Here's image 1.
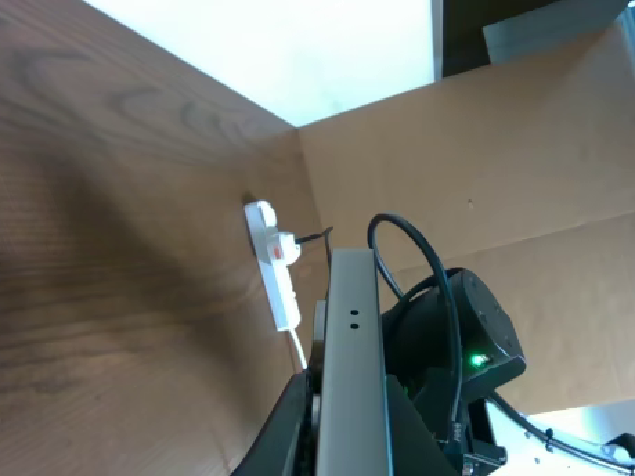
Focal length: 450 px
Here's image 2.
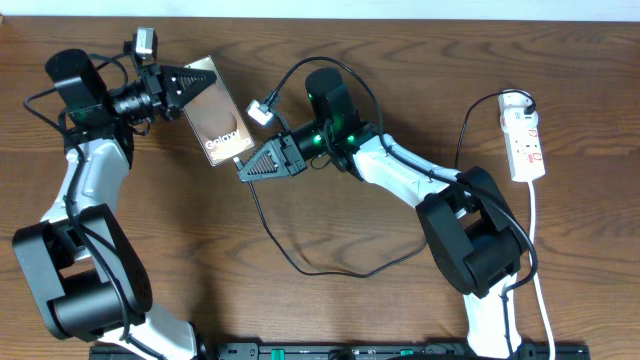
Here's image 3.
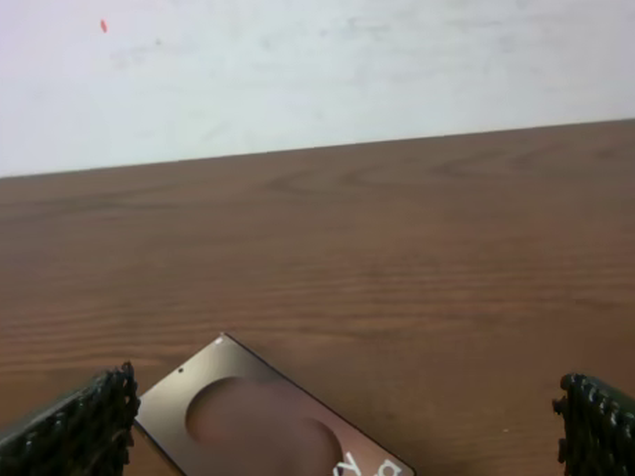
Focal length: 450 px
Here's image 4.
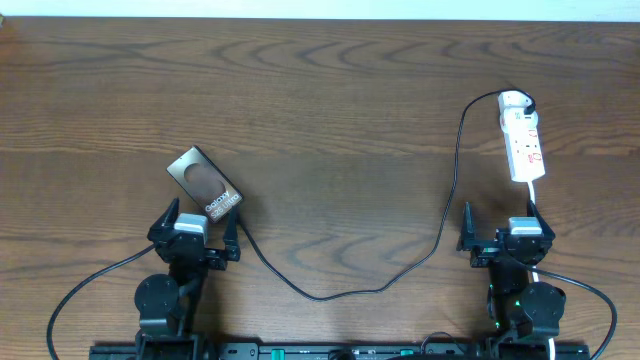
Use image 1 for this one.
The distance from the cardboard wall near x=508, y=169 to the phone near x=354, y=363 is 1.012 m.
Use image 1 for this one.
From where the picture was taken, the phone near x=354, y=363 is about 0.084 m away.
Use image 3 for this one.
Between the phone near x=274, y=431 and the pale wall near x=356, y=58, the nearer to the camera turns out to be the phone.
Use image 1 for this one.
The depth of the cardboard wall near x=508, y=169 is 0.984 m.
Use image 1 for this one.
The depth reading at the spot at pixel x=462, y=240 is 1.020 m.
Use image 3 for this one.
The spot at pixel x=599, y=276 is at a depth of 0.341 m.
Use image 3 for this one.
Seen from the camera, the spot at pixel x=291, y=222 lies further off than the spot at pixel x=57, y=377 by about 0.138 m.
